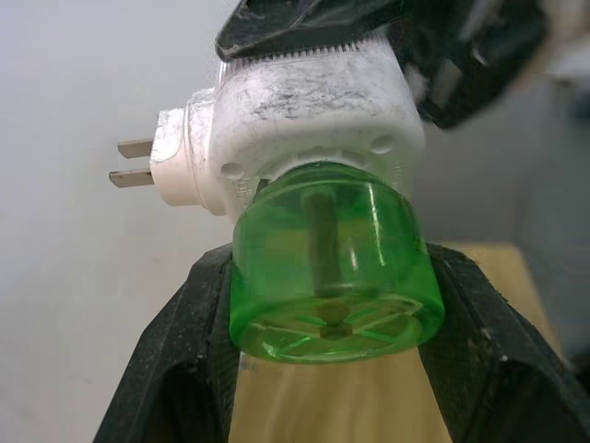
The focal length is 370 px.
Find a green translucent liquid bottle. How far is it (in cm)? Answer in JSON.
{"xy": [335, 285], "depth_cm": 6.1}
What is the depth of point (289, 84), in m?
0.07
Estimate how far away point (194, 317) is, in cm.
6.4
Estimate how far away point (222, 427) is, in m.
0.07
